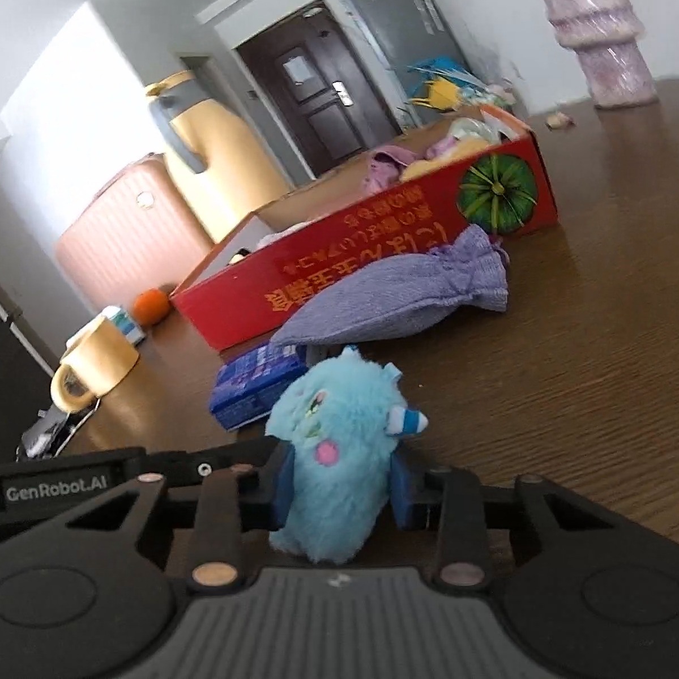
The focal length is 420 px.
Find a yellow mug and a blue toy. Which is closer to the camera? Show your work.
Yellow mug: at (102, 355), depth ≈ 50.1 cm
Blue toy: at (344, 417), depth ≈ 13.3 cm
Compare the depths: 13.3 < 50.1
Closer: blue toy
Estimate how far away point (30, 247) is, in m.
3.115
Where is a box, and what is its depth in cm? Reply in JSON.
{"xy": [240, 302], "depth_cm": 35.0}
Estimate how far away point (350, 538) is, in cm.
12.3
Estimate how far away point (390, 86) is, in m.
3.866
